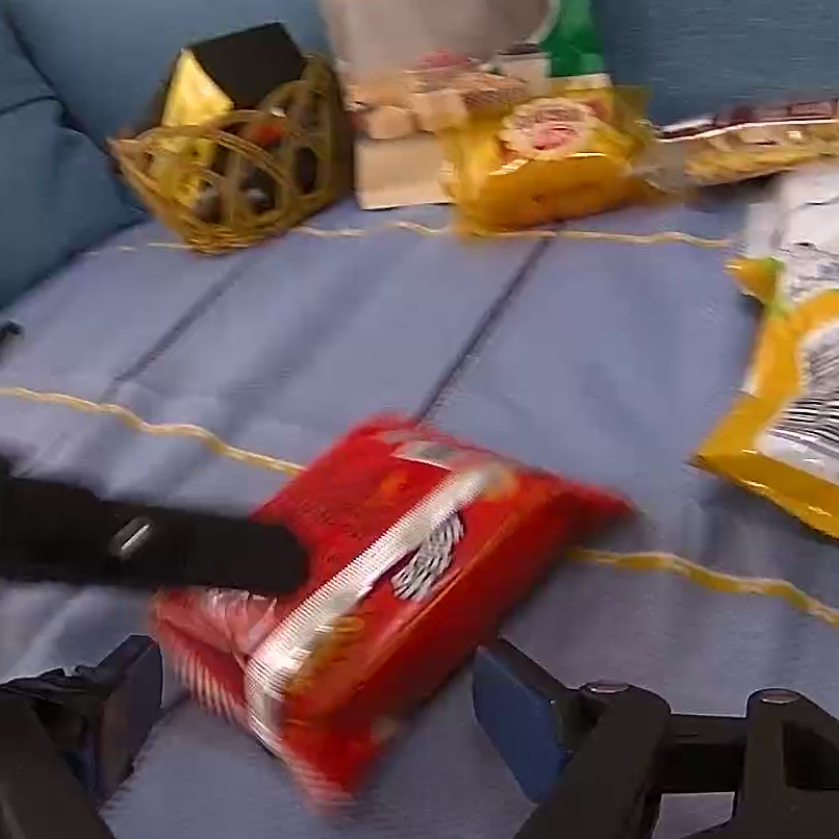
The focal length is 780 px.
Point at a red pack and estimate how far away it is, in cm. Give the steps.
Location: (427, 532)
Edge pixels: (232, 717), (489, 452)
Span in the image = √((489 - 232)² + (717 - 452)²) = 369 px
Real span ≈ 8.6 cm
Depth = focal length · real span / span in the image = 780 · 8.6 / 369 = 18.2 cm
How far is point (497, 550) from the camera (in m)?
0.165
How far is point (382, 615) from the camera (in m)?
0.158
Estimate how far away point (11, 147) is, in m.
0.553
